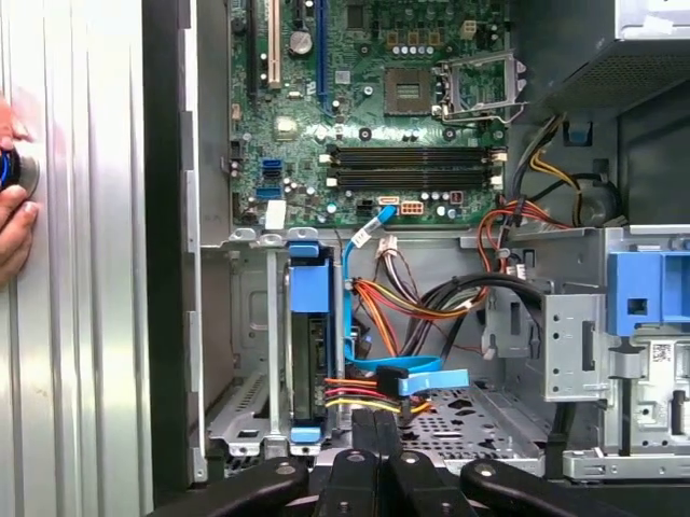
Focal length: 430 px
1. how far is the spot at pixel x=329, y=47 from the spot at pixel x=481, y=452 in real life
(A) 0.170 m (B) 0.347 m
B
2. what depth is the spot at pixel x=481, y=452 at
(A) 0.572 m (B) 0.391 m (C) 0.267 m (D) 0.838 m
C
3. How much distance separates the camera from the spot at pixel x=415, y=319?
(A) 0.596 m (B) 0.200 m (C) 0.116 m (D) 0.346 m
D
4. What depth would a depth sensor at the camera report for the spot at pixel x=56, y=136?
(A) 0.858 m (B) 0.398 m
B
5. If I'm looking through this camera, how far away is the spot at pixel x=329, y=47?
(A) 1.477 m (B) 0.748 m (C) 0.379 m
C
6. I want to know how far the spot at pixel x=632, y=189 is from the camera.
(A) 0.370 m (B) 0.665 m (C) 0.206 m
A
